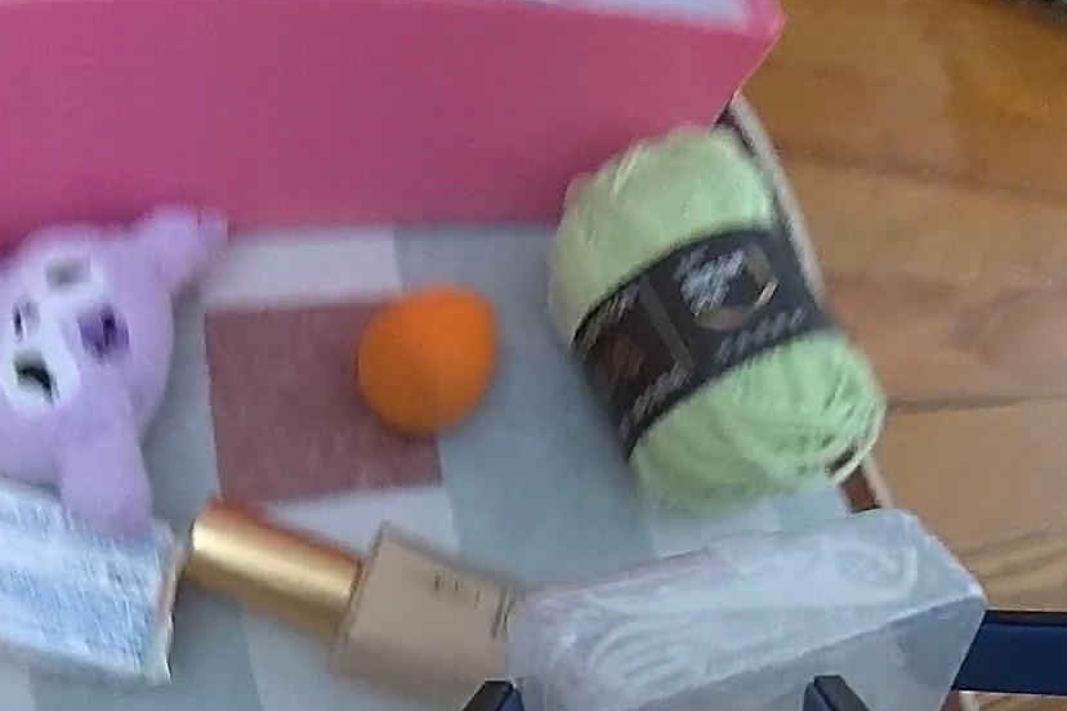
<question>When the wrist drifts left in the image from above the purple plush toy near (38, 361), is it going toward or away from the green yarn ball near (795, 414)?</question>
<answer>Away from</answer>
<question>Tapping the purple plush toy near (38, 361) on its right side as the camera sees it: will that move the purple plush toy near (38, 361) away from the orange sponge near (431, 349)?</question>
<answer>Yes</answer>
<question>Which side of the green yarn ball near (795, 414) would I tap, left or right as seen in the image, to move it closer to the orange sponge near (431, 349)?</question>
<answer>Right</answer>
